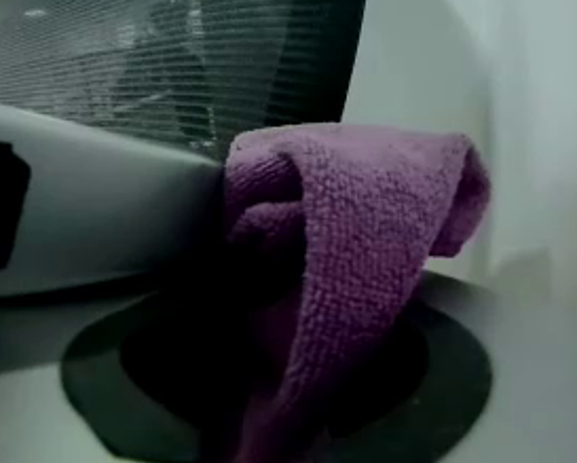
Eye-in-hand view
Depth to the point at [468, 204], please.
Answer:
93 mm.
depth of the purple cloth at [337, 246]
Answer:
72 mm.
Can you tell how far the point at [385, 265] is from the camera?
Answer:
75 mm.
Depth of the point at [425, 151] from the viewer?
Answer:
79 mm.
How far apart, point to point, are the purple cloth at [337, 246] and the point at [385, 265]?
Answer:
13 mm.
